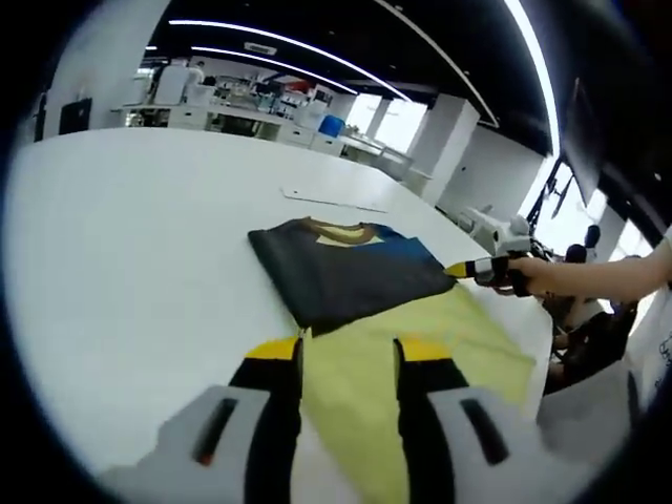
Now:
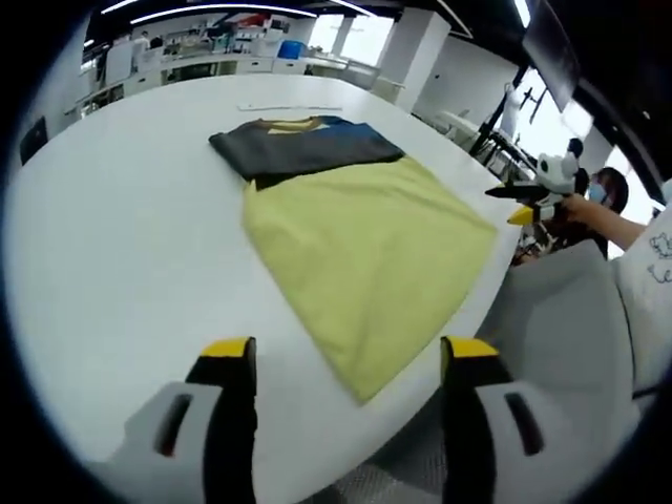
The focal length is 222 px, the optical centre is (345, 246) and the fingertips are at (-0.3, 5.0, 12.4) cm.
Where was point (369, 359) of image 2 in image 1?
out of view
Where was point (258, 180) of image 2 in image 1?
[315, 326]
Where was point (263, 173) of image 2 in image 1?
[321, 318]
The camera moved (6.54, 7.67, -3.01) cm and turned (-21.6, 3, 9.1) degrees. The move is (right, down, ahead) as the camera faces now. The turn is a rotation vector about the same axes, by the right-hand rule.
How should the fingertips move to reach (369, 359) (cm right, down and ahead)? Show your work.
Same point in image 1: out of view, so can't triangulate
Estimated depth ≈ 15.5 cm
Right of the camera ≈ 1.8 cm
Down from the camera ≈ 8.8 cm
Offset = (right, down, depth) - fingertips = (1.8, 8.8, 15.5) - (-0.3, 5.0, 12.4) = (2.1, 3.8, 3.1) cm
Would the fingertips close on that exact spot? no
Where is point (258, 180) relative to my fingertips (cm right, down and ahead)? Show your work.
Same point in image 1: (315, 326)
Lens distortion: too large to triangulate
Estimated depth ≈ 24.3 cm
Right of the camera ≈ -10.4 cm
Down from the camera ≈ -7.9 cm
Offset = (right, down, depth) - fingertips = (-10.4, -7.9, 24.3) - (-0.3, 5.0, 12.4) = (-10.1, -12.9, 11.9) cm
Would the fingertips close on that exact spot? no
